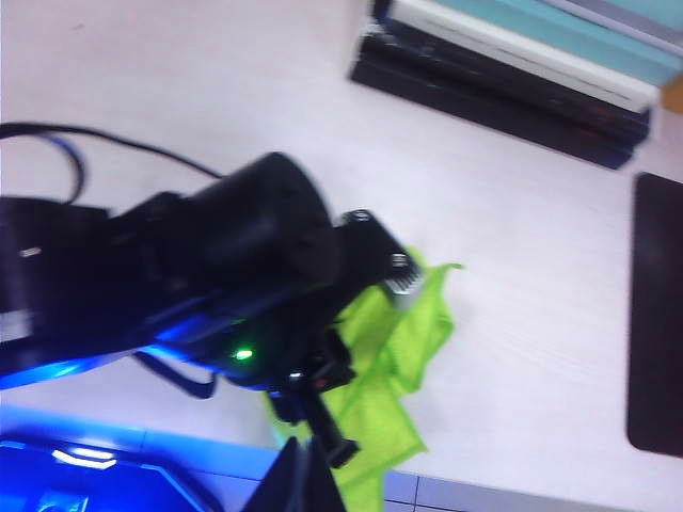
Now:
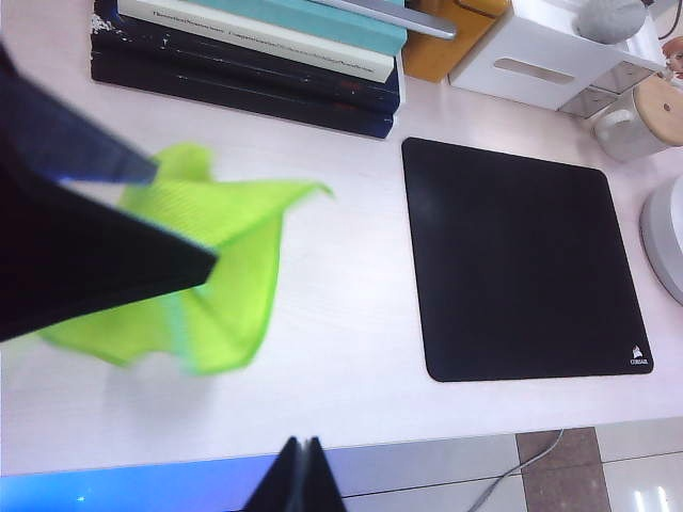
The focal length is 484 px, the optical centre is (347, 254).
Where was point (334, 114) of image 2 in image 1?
[573, 139]
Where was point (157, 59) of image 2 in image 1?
[412, 65]
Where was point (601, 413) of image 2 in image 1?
out of view
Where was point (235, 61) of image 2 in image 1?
[489, 75]
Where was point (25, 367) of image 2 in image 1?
hidden
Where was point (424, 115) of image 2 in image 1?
[663, 151]
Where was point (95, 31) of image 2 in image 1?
[365, 33]
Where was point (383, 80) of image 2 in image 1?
[638, 110]
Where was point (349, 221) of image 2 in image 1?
[567, 256]
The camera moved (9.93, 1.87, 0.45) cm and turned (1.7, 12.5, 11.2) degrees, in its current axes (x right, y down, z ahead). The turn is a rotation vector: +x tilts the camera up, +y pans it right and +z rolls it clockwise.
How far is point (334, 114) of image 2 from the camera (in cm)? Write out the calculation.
Match in image 1: (573, 139)
Lens distortion: small
Corrected for the turn = (573, 139) rotated by (-1.7, -12.5, -11.2) degrees = (431, 132)
Parallax in x = 431 - 334 = 97 px
Pixels from centre = 431 - 347 = 84 px
Depth = (focal length * move right - pixels from centre * move ahead) / parallax = (484 * 9.93 - 84 * 0.45) / 97 = (4806.12 - 37.8) / 97 = 4768.32 / 97 = 49.2 cm
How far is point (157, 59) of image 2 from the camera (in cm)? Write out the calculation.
Match in image 1: (412, 65)
Lens distortion: small
Corrected for the turn = (412, 65) rotated by (-1.7, -12.5, -11.2) degrees = (270, 82)
Parallax in x = 270 - 157 = 113 px
Pixels from centre = 270 - 347 = -77 px
Depth = (focal length * move right - pixels from centre * move ahead) / parallax = (484 * 9.93 - (-77) * 0.45) / 113 = (4806.12 - (-34.65)) / 113 = 4840.77 / 113 = 42.8 cm
